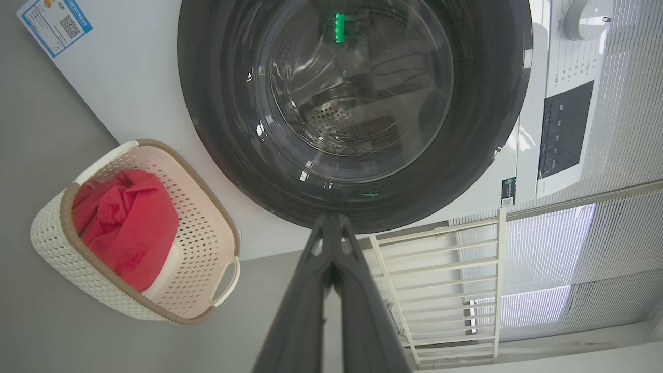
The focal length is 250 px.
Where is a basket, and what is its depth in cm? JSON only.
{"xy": [178, 302], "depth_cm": 49.3}
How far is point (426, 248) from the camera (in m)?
1.744
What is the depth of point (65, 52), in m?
0.404
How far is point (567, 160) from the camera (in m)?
0.463
